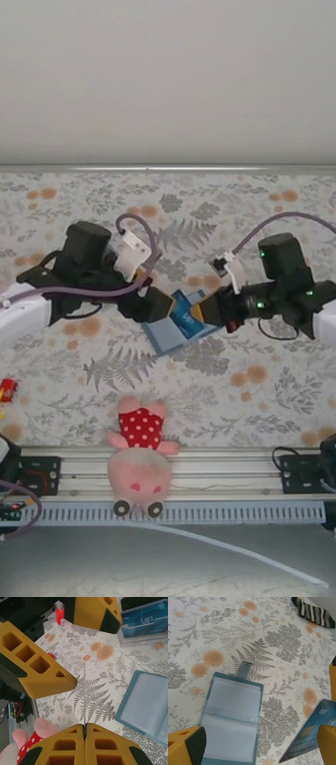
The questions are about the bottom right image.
Which direction and how far sideways to align the fingertips with the holder at (231, 719), in inches?
1.9 inches to the left or so.
What's the approach distance from the fingertips to the holder at (231, 719), in inches?
4.7 inches ahead.
